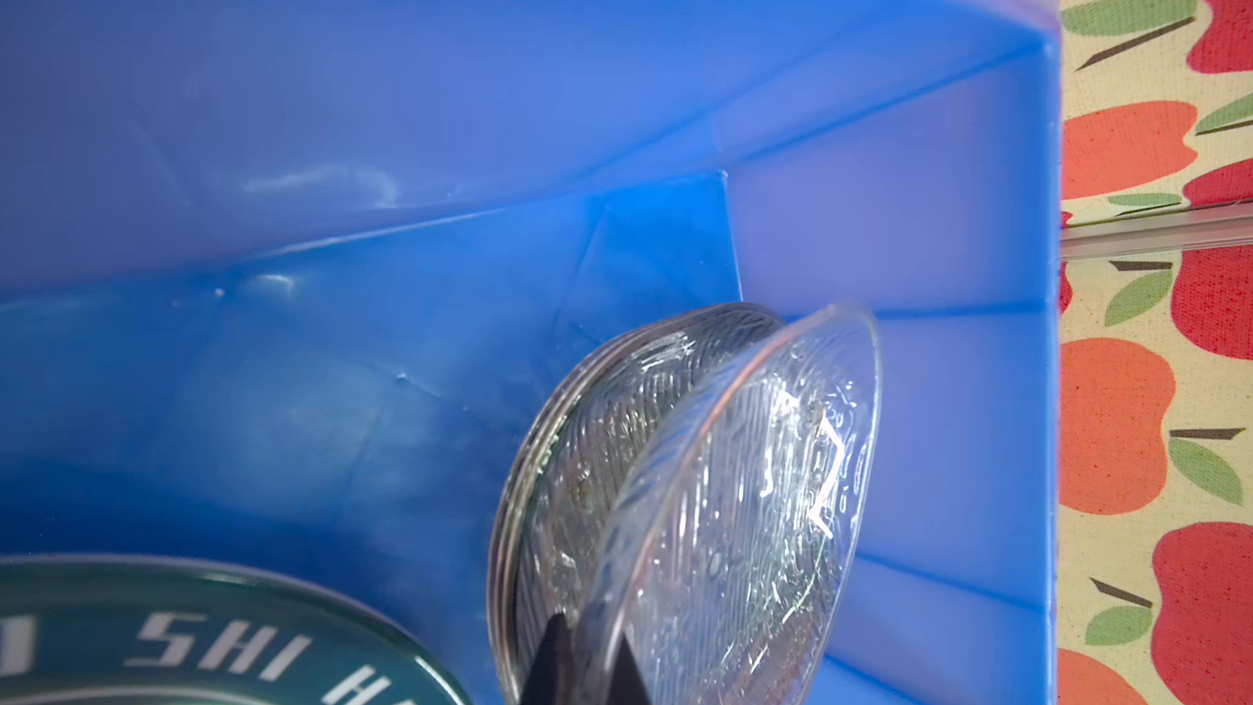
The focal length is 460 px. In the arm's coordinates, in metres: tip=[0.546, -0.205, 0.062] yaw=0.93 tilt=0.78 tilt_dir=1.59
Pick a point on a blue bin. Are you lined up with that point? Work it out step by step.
Blue bin: at (317, 383)
Where the gripper would land, going straight down: (537, 604)
Gap right in the image ≈ -0.041 m
Gap up in the image ≈ 0.048 m
Image right, in the arm's axes = (cos(yaw), sin(yaw)) = (cos(0.93), sin(0.93)) = (0.598, 0.802)
Image up, in the arm's axes = (-sin(yaw), cos(yaw)) = (-0.802, 0.598)
Move = gap right × image right + gap up × image up = -0.041 × (0.598, 0.802) + 0.048 × (-0.802, 0.598) = (-0.063, -0.004) m
New position = tip + move = (0.546, -0.205) + (-0.063, -0.004) = (0.483, -0.209) m
Distance to move = √((-0.063)² + (-0.004)²) = 0.063 m
Lined up (within 0.02 m)? 0.063 ≥ 0.02, so no
